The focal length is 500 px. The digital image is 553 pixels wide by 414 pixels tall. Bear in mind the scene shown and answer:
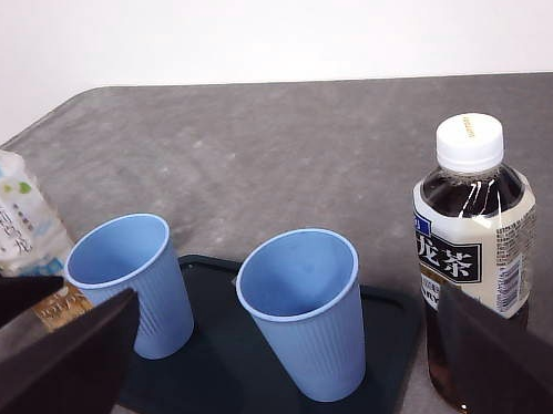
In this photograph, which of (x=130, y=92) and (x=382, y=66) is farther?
(x=130, y=92)

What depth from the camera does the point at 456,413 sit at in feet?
1.127

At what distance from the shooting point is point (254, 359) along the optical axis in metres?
0.415

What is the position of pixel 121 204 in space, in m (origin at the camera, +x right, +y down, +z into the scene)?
(-0.202, -0.004, 0.658)

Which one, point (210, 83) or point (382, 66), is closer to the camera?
point (382, 66)

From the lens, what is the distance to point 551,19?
0.607 meters

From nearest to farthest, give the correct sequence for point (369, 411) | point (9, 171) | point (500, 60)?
1. point (369, 411)
2. point (9, 171)
3. point (500, 60)

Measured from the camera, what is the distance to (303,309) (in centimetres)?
39.2

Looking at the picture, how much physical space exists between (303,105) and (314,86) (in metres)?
0.060

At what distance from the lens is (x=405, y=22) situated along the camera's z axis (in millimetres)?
687

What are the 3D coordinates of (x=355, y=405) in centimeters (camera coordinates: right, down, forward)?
(5.6, 14.1, 36.2)

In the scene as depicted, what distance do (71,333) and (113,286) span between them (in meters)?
0.284

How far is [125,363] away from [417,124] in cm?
57.8

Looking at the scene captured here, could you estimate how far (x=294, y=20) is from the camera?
2.471 feet

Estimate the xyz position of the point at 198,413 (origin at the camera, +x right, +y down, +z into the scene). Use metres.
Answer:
(-0.059, 0.156, 0.390)

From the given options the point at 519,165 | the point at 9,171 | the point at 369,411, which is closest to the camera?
the point at 369,411

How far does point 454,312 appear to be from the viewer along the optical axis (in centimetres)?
11.0

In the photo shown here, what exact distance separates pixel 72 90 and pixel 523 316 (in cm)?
100.6

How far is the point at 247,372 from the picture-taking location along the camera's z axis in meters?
0.407

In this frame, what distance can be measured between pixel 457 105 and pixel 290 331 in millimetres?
456

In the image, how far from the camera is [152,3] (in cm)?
83.6

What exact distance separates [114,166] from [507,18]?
577mm
